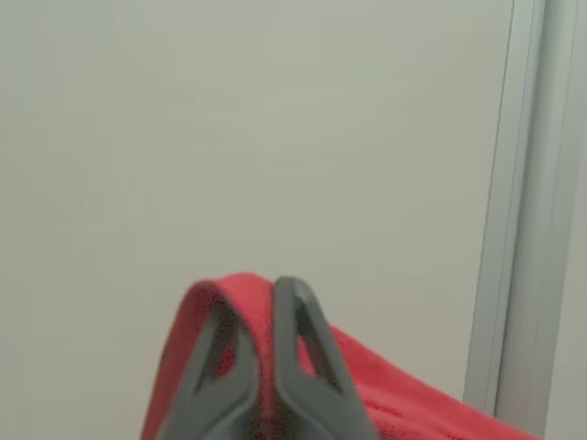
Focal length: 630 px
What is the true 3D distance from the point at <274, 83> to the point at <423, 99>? 11.2 centimetres or so.
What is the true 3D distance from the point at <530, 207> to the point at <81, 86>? 33.2 centimetres or so.
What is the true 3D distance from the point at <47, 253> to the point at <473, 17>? 35.0 centimetres or so.
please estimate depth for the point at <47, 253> It's roughly 38.8 centimetres from the lens.
